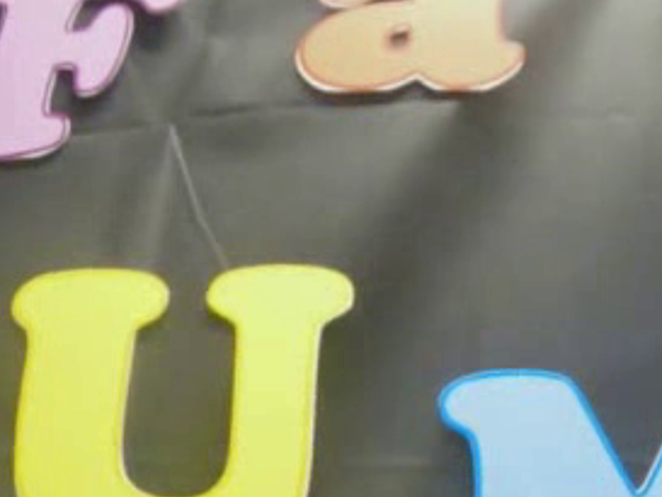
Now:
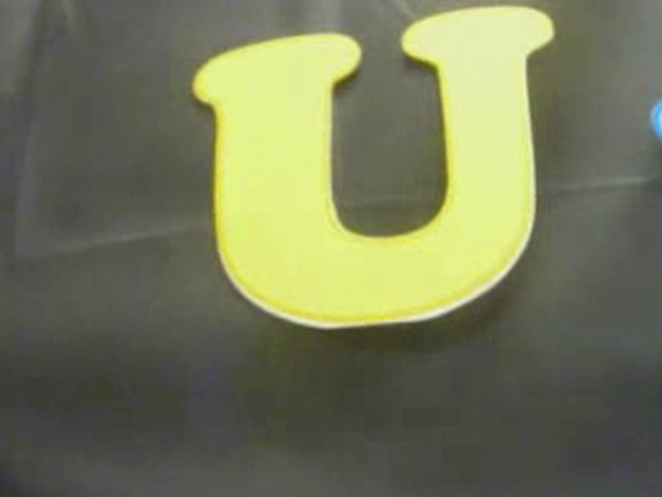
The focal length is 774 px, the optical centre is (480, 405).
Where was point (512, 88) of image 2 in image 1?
[304, 359]
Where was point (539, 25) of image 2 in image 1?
[341, 291]
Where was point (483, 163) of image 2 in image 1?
[265, 437]
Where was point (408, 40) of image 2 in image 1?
[214, 292]
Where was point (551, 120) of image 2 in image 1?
[345, 386]
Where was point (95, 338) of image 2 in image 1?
out of view
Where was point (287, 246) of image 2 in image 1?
[76, 490]
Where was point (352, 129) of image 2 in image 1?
[150, 379]
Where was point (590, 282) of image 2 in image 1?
out of view
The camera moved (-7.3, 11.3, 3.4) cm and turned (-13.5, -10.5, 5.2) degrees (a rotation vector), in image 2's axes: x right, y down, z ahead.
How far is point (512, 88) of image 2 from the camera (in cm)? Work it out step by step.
Match in image 1: (304, 359)
Lens distortion: too large to triangulate
Depth ≈ 65.5 cm
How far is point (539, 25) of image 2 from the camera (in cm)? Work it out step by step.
Match in image 1: (341, 291)
Lens distortion: too large to triangulate
Depth ≈ 64.9 cm
